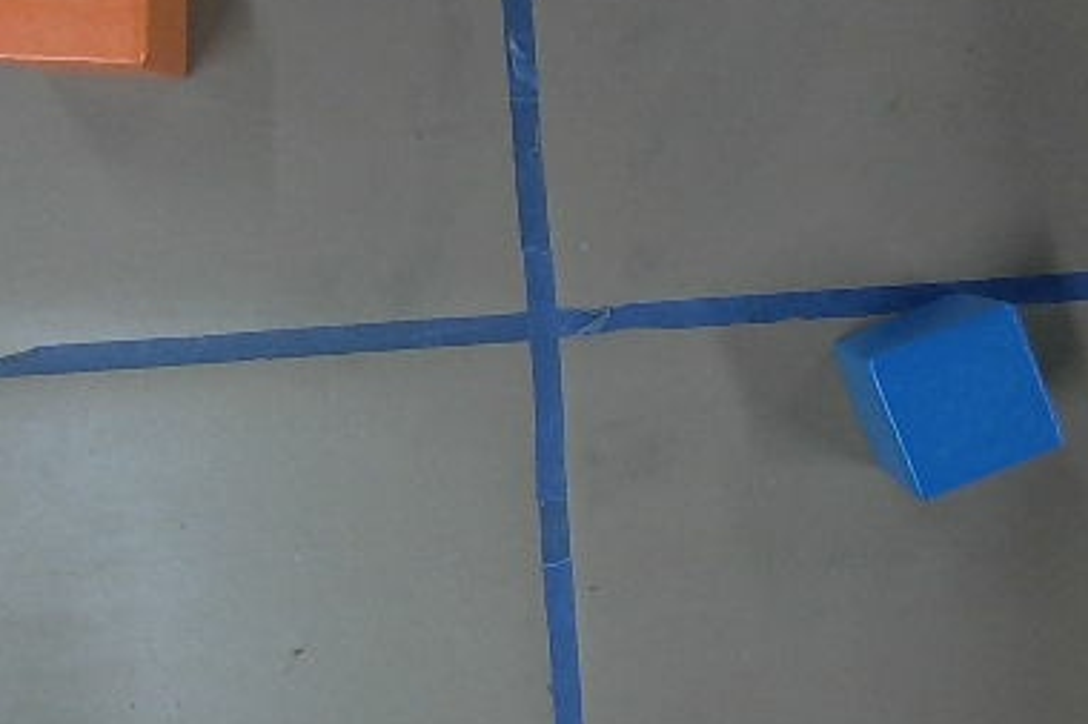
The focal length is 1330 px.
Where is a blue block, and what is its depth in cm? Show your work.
Position in the image: (943, 382)
Opposite edges: (916, 309), (982, 477)
Span in pixels = √((982 − 916)² + (477 − 309)²) = 180 px
Real span ≈ 5.8 cm
Distance from the camera = focal length × real span ÷ span in pixels = 1330 × 5.8 ÷ 180 = 42.9 cm
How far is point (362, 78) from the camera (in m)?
0.448
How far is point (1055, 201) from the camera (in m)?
0.456
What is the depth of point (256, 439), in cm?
46.1
